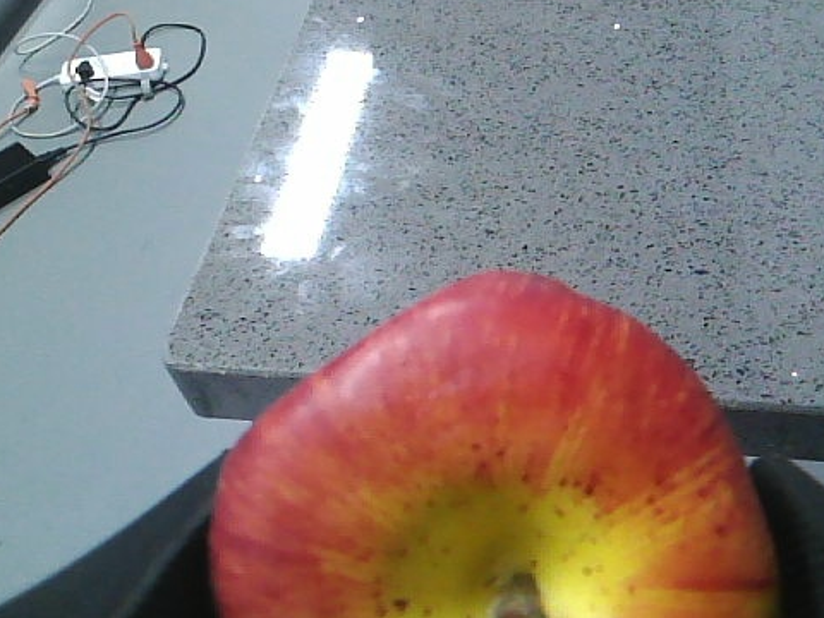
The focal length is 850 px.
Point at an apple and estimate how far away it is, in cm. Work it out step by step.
Pixel: (498, 517)
Edges: (215, 506), (759, 506)
Size in the image = 759 - 215 = 544 px
Actual size ~ 6.1 cm
Depth = focal length * actual size / size in the image = 850 * 6.1 / 544 = 9.5 cm
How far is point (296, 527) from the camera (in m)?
0.09
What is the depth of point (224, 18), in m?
2.04
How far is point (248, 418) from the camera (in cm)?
36.2
